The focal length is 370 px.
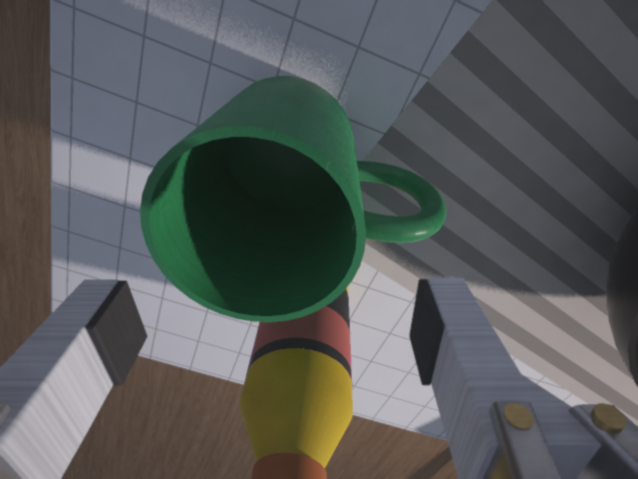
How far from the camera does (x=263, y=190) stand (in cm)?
21.4

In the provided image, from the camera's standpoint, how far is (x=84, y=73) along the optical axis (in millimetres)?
190

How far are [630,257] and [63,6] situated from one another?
0.29 meters

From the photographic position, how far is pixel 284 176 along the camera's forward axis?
8.23 inches

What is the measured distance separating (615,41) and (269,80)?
161 millimetres

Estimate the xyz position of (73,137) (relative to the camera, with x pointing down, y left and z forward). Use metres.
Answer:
(-0.057, 0.137, 0.207)

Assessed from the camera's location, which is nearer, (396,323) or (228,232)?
(228,232)

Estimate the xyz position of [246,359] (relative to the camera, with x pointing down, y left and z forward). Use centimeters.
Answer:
(9.6, 5.8, 29.6)

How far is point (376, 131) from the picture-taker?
198mm

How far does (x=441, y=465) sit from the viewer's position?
6.265ft

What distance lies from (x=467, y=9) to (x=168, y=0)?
13.6 centimetres

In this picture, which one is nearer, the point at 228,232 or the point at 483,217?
the point at 228,232

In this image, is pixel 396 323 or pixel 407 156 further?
pixel 396 323

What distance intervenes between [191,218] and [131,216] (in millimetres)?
101

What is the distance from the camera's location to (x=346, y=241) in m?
0.14

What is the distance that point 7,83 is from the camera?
1.02 m

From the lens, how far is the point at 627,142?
0.641ft
